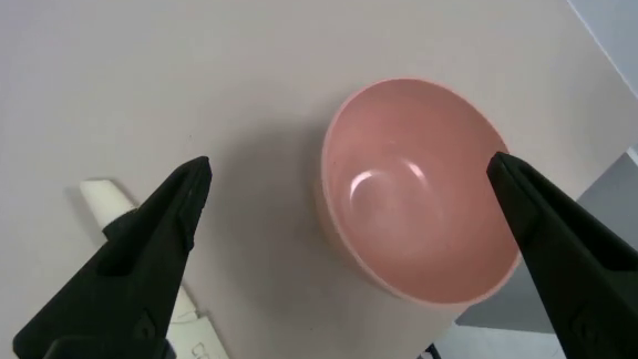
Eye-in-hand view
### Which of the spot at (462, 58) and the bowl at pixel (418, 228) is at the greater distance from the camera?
spot at (462, 58)

